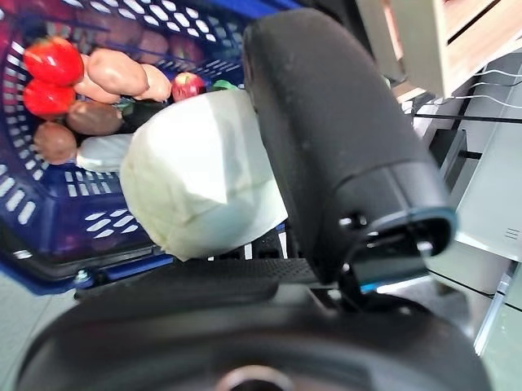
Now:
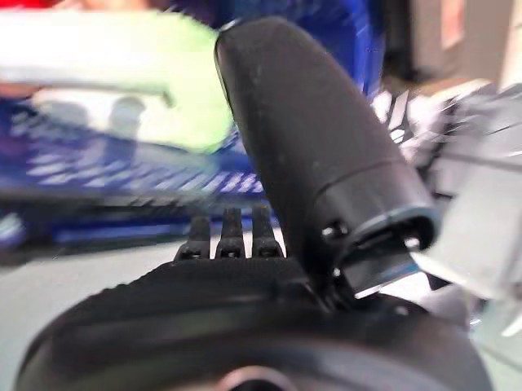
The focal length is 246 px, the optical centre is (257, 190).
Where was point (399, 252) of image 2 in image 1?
on the gripper
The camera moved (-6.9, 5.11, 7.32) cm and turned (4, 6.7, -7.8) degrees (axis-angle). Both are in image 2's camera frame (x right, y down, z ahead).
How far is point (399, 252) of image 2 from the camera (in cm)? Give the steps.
Same point in image 1: it moves with the camera, so can't triangulate
Depth ≈ 5.9 cm
